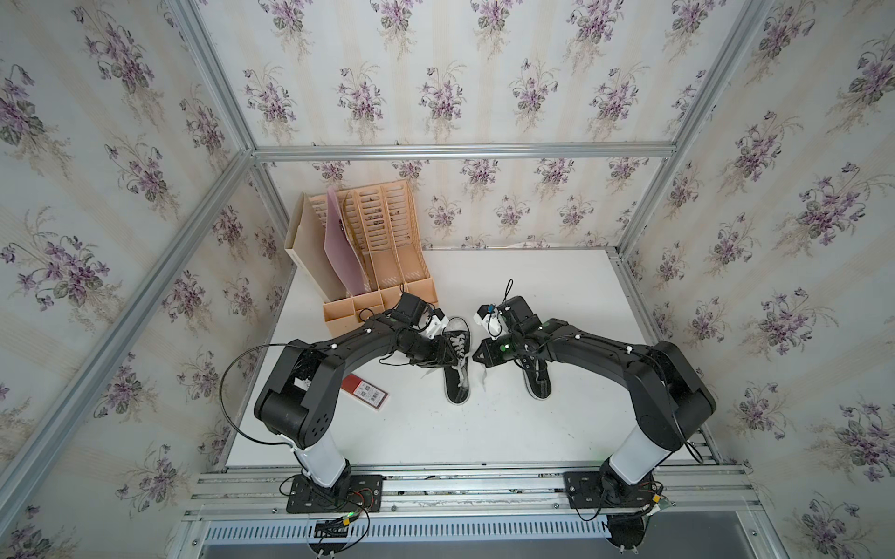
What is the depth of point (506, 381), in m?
0.912
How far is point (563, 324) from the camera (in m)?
0.669
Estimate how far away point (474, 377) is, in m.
0.922
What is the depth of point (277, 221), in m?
1.118
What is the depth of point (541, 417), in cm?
86.3
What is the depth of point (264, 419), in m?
0.477
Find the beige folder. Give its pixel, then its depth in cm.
(305, 242), 87.7 cm
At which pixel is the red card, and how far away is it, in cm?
(357, 386), 88.9 cm
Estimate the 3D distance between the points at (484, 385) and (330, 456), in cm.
43.2
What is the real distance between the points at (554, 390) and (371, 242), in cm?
74.3
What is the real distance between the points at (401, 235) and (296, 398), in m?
0.783
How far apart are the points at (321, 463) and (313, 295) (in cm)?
48.3
